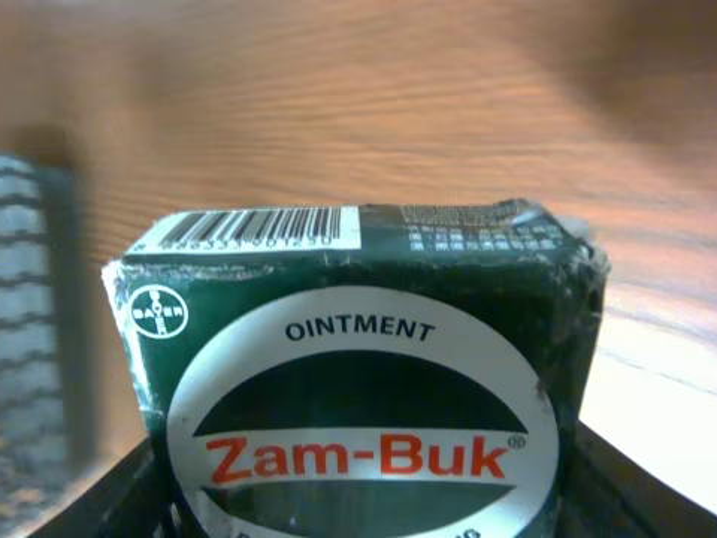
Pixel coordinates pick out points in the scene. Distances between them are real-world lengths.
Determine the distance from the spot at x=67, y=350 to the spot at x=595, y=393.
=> around 449 millimeters
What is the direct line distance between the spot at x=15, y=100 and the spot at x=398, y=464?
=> around 629 millimeters
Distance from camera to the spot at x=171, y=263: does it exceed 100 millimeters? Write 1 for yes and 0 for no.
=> 0
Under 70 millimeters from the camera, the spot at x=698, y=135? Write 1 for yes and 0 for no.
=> 0
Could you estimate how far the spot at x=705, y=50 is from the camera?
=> around 154 millimeters
